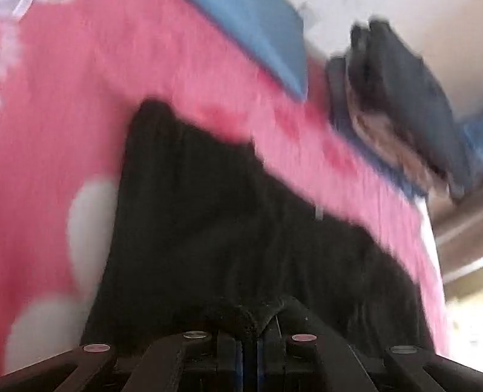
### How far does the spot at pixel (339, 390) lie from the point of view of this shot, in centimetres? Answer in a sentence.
Relative to the camera, the spot at pixel (339, 390) sits at a depth of 7.6 centimetres.

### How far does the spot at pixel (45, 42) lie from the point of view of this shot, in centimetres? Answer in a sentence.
Relative to the camera, the spot at pixel (45, 42) sits at a depth of 31.9 centimetres.

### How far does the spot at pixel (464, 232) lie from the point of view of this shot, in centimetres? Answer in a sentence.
Relative to the camera, the spot at pixel (464, 232) sits at a depth of 161.8 centimetres.

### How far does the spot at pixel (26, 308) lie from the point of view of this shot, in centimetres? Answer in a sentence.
Relative to the camera, the spot at pixel (26, 308) sits at a depth of 21.8 centimetres.

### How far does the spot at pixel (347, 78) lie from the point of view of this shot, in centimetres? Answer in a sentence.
Relative to the camera, the spot at pixel (347, 78) sits at a depth of 67.9 centimetres.

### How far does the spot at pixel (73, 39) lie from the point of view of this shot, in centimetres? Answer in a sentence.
Relative to the camera, the spot at pixel (73, 39) sits at a depth of 34.3 centimetres.

